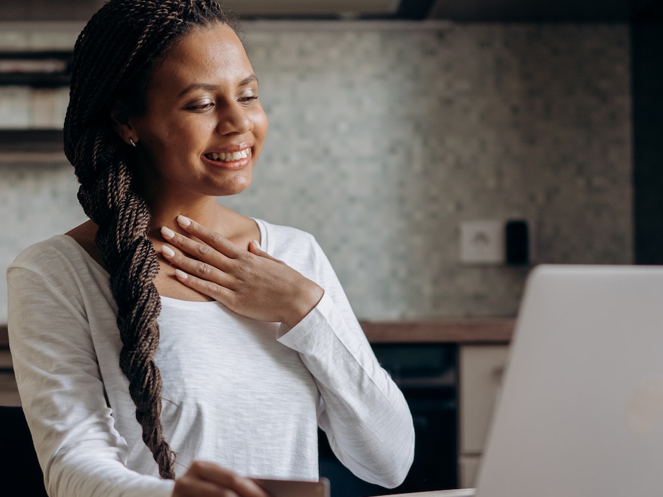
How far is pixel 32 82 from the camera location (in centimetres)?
246

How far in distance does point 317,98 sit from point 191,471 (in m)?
1.92

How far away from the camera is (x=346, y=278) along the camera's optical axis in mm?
2535

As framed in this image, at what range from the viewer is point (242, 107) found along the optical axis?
1186mm

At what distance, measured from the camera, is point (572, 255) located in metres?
2.58

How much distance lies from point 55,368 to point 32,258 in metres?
0.16

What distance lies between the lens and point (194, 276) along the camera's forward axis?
115cm

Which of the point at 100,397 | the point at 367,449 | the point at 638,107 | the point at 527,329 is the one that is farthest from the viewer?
the point at 638,107

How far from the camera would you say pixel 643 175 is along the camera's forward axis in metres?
2.49

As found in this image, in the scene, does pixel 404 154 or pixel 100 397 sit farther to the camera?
pixel 404 154

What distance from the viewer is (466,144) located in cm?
257

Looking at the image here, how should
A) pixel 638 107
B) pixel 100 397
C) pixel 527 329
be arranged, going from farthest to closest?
pixel 638 107
pixel 100 397
pixel 527 329

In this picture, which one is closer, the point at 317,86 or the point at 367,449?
the point at 367,449

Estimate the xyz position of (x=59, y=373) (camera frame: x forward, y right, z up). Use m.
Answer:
(0.97, -0.29, -0.13)

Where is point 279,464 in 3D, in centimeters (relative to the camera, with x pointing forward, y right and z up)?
(112, -6, -27)

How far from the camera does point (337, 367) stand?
112 centimetres

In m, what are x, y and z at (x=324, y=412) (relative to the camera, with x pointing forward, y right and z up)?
(1.23, -0.01, -0.22)

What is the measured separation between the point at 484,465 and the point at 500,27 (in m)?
2.13

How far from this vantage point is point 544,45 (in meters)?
2.59

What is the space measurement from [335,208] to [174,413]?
1514mm

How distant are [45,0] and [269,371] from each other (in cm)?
148

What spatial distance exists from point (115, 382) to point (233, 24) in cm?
51

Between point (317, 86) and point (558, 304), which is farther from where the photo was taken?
point (317, 86)
